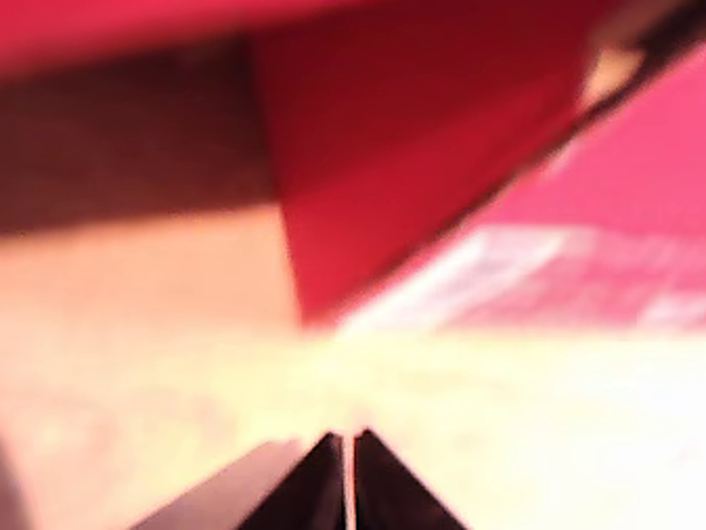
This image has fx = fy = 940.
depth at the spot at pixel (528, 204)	5.0 inches
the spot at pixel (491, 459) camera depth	6.8 inches
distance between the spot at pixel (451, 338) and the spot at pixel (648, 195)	2.3 inches
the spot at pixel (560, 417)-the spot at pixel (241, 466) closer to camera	The spot at pixel (241, 466)
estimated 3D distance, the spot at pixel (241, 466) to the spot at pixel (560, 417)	2.8 inches
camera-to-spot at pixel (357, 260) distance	5.9 inches
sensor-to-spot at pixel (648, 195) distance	5.3 inches
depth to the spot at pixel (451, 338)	7.1 inches
